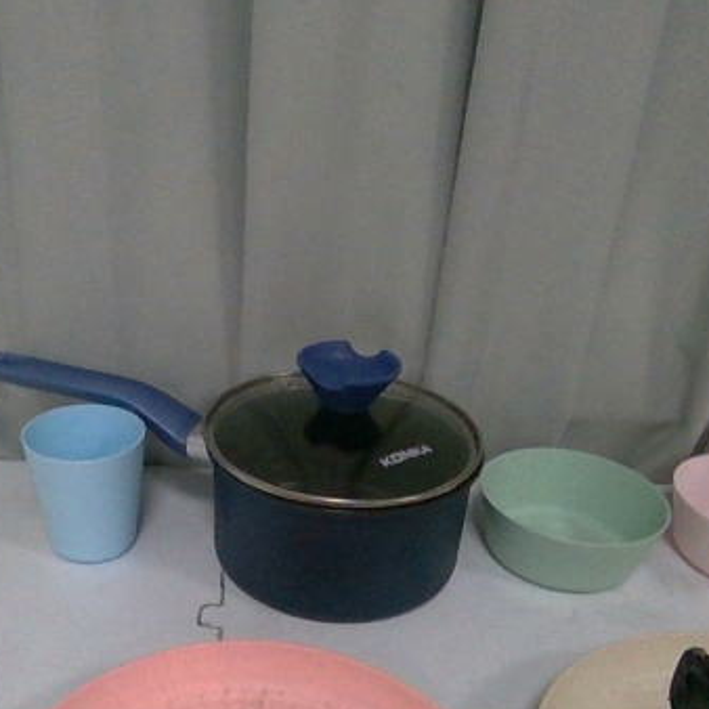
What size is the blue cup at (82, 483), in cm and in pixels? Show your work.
Physical size ≈ 10.2 cm
Edges: (82, 405), (82, 561)
Size in pixels = 561 - 405 = 156 px
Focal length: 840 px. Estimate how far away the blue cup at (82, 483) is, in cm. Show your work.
Depth = focal length * physical size / size in pixels = 840 * 10.2 / 156 = 54.9 cm
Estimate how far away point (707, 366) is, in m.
0.568
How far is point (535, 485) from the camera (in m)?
0.603
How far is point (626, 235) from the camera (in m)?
0.530
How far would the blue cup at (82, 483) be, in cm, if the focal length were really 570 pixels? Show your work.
Depth = focal length * physical size / size in pixels = 570 * 10.2 / 156 = 37.3 cm
